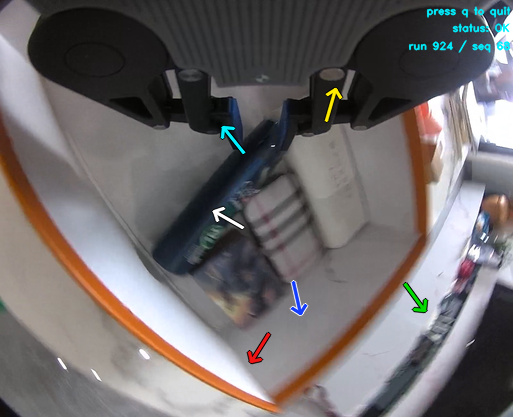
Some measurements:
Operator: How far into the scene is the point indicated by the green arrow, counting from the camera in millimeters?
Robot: 1239 millimeters from the camera.
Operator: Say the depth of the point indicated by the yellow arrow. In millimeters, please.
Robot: That's 62 millimeters.
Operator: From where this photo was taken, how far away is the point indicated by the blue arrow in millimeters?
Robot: Roughly 204 millimeters.
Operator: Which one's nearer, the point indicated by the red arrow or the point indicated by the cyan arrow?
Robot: The point indicated by the cyan arrow, by the look of it.
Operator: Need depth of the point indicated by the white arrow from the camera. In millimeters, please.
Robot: The point indicated by the white arrow sits about 169 millimeters away.
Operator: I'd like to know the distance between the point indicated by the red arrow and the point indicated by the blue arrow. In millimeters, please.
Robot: ~64 millimeters
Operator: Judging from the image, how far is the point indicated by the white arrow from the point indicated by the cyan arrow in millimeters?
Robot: Best guess: 85 millimeters.
